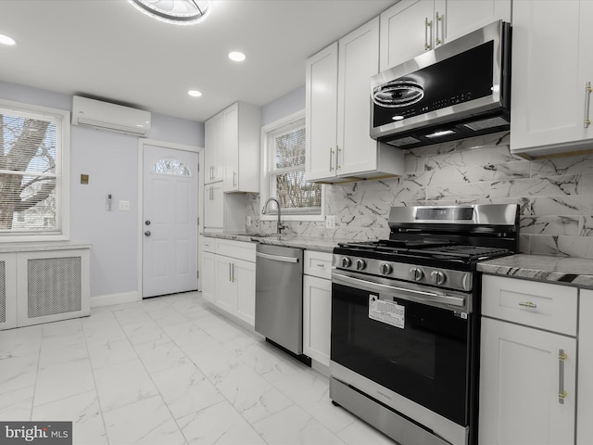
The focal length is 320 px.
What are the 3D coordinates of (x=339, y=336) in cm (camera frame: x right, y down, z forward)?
(25, 67, 188)

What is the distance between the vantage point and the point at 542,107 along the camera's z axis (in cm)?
146

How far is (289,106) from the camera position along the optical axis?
3.60 m

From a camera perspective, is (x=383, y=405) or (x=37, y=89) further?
(x=37, y=89)

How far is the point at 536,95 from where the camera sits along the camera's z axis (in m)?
1.48

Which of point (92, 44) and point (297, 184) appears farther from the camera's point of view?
point (297, 184)

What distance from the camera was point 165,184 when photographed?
14.7 ft

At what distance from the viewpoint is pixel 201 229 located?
4.75m

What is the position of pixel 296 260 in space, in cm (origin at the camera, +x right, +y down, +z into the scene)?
(0, 29, 237)

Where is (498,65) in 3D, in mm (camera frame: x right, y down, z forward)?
(967, -754, 1529)

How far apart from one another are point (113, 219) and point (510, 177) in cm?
422

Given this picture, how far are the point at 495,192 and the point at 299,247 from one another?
51.4 inches

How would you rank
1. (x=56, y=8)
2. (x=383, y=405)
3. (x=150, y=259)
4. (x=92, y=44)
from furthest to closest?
(x=150, y=259)
(x=92, y=44)
(x=56, y=8)
(x=383, y=405)

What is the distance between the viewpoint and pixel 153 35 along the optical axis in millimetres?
2467

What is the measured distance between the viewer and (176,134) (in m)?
4.54

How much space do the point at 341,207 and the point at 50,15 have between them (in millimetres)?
2623

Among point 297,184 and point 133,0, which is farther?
point 297,184

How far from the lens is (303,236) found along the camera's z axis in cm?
329

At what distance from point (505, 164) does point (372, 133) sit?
80cm

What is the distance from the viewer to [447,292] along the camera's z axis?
4.50 ft

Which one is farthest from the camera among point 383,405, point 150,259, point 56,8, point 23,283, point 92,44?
point 150,259

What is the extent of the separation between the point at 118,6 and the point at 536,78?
2.53 m

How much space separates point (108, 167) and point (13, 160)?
902mm
